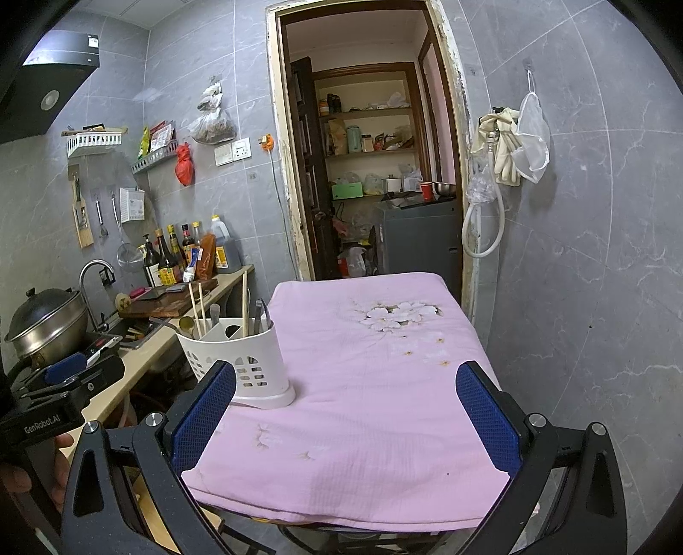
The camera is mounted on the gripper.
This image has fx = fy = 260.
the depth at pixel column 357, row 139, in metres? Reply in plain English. Relative to the camera, pixel column 357, row 139 sits at a depth of 1.982 metres.
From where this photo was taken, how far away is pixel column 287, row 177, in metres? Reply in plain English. Seen from the camera, pixel column 287, row 177 lies at a depth of 0.960 metres.
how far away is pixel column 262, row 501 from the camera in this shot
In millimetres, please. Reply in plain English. Looking through the camera, pixel column 262, row 501 is about 200 millimetres away.
